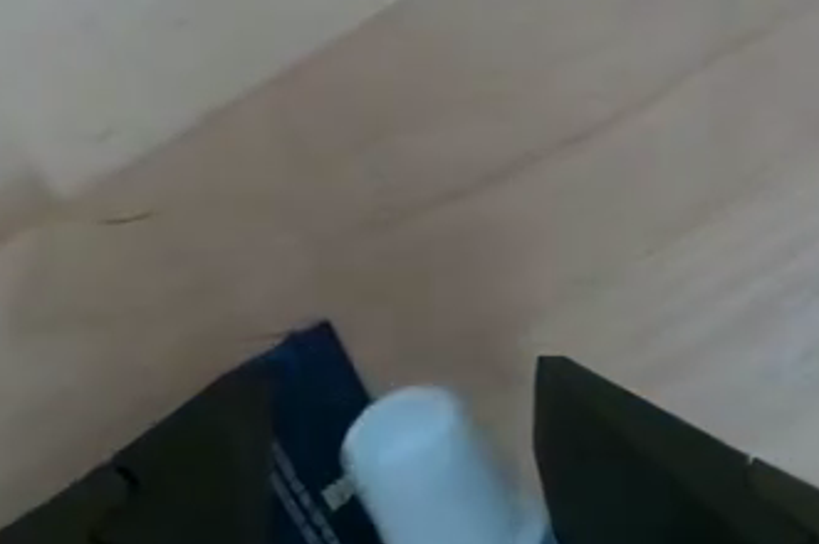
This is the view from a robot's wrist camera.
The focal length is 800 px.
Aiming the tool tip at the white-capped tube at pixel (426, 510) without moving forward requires 0.3 cm to the right and 0.9 cm down.
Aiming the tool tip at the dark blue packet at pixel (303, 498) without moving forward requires 1.2 cm to the left and 1.1 cm down.
